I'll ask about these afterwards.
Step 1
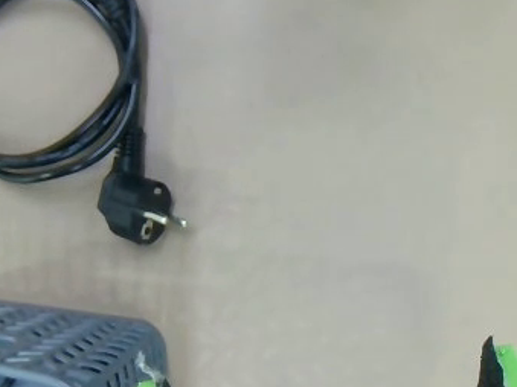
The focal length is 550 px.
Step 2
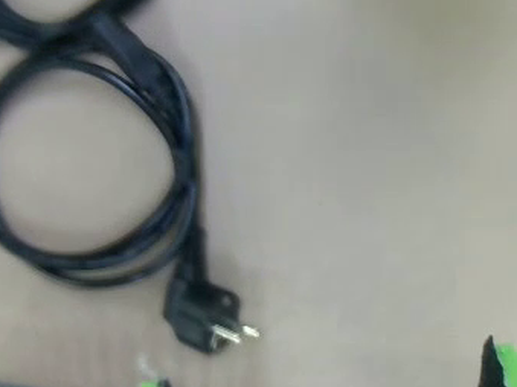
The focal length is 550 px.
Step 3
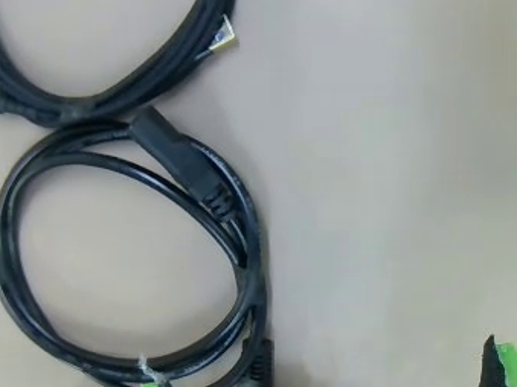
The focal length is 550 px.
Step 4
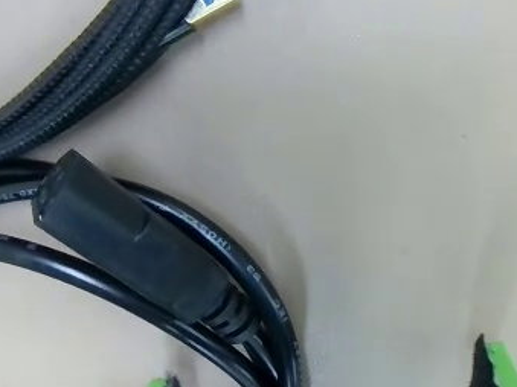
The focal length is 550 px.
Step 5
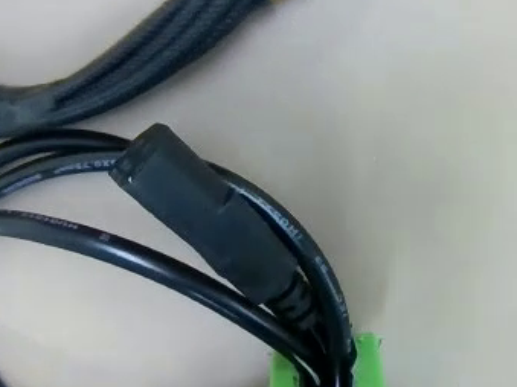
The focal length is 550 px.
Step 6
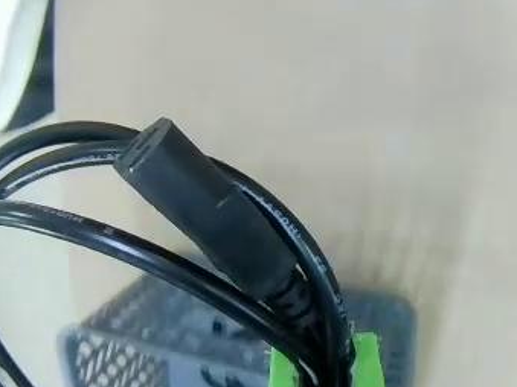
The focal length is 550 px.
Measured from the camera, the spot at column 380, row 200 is 35.4 cm away.
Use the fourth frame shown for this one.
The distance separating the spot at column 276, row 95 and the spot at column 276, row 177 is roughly 2.1 cm.
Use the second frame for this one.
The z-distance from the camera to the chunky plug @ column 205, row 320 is 28.6 cm.
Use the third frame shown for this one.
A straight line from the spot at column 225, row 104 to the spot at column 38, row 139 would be 10.6 cm long.
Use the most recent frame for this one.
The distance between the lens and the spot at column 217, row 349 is 30.1 cm.
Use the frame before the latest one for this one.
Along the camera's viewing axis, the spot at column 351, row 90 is 14.2 cm out.
